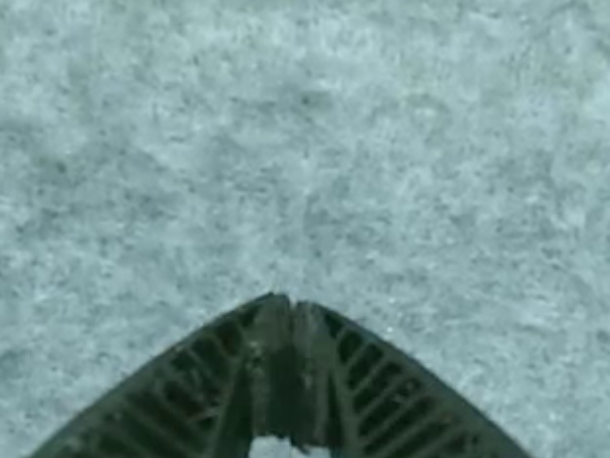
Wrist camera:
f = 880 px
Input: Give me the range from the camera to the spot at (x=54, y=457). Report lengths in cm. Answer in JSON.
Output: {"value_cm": 9.1}
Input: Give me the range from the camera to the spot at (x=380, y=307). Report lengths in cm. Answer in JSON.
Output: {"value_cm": 14.9}
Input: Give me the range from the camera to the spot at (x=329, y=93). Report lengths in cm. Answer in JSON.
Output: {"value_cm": 15.0}
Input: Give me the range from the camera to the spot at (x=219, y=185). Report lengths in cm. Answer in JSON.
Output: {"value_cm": 15.0}
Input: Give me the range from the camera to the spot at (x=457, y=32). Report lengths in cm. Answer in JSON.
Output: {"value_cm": 15.0}
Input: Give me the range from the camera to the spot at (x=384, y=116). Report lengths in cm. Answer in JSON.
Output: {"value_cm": 15.0}
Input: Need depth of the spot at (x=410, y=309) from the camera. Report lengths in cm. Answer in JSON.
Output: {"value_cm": 14.9}
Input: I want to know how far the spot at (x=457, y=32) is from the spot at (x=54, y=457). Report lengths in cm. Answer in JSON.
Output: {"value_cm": 9.6}
